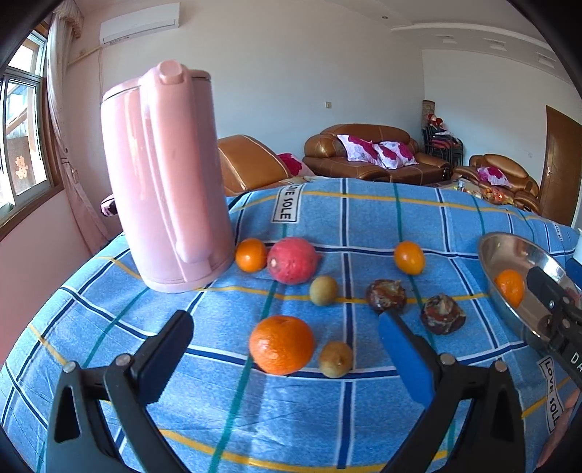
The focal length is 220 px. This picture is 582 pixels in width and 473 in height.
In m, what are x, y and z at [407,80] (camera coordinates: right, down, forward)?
(2.182, -2.988, 2.638)

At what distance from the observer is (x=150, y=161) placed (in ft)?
0.496

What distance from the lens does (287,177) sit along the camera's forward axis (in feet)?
3.616

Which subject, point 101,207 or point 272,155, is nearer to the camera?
point 272,155

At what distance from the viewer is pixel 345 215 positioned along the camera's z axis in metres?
0.285

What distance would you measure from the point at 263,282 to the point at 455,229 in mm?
281

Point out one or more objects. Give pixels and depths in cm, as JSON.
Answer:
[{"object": "large orange", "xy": [281, 345], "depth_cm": 13.8}, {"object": "small yellowish fruit", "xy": [335, 359], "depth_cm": 13.6}, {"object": "small orange", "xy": [250, 255], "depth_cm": 24.1}, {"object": "blue checked cloth", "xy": [364, 418], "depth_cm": 11.0}, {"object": "red pomegranate", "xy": [292, 260], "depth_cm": 21.1}, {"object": "lone orange", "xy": [409, 257], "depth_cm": 22.0}]

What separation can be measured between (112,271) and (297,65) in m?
2.773

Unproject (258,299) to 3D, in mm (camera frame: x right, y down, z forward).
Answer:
(-26, 50, 211)

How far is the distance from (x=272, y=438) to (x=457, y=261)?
29.5cm

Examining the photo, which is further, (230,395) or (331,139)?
(331,139)

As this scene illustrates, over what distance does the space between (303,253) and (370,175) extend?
1.964 m

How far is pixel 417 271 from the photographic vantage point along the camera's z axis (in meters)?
0.218

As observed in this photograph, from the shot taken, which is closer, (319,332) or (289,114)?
(319,332)

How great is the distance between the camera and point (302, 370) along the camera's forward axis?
151mm

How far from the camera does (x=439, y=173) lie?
247.3 centimetres

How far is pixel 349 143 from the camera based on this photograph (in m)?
2.140

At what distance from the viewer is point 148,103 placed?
9.5 cm
